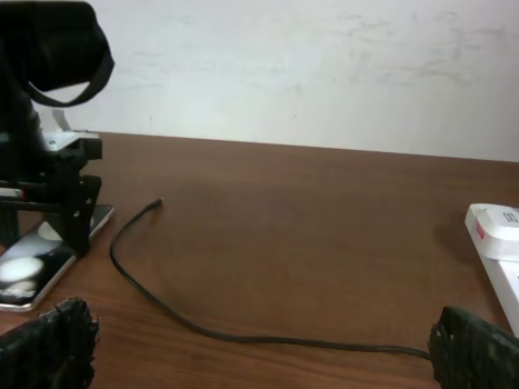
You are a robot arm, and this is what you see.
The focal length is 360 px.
Give me the depth of the phone. Answer in cm. Tell me briefly.
Answer:
32.9cm, roughly.
Please say if the phone is on the left or right of the tool. Tell me briefly.
Answer:
Left, that's it.
